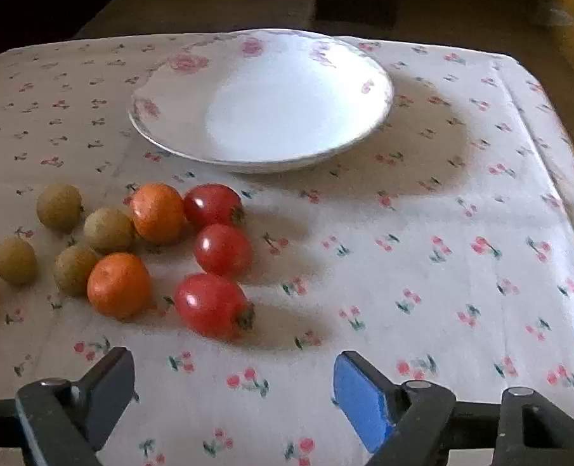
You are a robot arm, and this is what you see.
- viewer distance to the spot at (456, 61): 16 inches.
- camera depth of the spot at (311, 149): 12 inches.
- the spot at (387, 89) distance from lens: 12 inches.
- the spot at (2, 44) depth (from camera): 20 inches.
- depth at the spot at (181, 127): 13 inches.
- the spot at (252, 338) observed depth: 9 inches.
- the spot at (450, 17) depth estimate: 45 inches.
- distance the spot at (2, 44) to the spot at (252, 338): 21 inches.
